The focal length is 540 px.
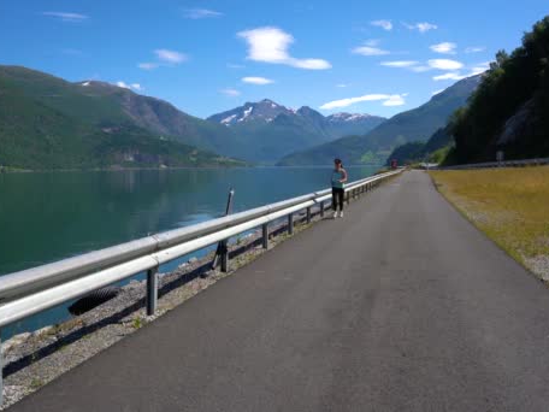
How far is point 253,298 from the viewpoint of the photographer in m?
6.98

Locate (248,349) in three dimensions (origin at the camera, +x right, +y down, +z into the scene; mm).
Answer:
(-235, 1307, 4883)

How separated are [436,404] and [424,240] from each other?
354 inches

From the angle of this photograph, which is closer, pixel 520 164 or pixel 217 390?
pixel 217 390

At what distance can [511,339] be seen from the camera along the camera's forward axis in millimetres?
5211

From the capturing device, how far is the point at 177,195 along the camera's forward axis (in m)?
75.8

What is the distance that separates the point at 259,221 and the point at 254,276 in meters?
2.77

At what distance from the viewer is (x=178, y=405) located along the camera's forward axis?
3.75m

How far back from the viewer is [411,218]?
17.4m

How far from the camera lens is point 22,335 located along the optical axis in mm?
8109

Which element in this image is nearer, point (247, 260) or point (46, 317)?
point (247, 260)

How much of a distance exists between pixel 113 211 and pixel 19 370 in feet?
169

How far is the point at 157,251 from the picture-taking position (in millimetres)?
6781

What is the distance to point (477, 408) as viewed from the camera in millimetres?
3678

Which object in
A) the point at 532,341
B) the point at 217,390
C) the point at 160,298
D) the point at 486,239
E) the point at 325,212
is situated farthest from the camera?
the point at 325,212

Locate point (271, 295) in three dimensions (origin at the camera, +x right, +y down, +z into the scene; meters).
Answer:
(-0.04, 1.18, 7.06)

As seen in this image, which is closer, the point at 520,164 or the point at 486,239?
the point at 486,239

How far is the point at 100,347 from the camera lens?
5.18 metres

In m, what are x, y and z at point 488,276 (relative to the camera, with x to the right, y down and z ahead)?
(3.27, 1.08, 8.23)

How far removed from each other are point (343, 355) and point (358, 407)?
1.04 meters

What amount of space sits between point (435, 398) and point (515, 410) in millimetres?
529

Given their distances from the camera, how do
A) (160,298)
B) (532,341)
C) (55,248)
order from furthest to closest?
(55,248) → (160,298) → (532,341)

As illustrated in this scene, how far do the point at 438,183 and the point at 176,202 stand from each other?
105 ft
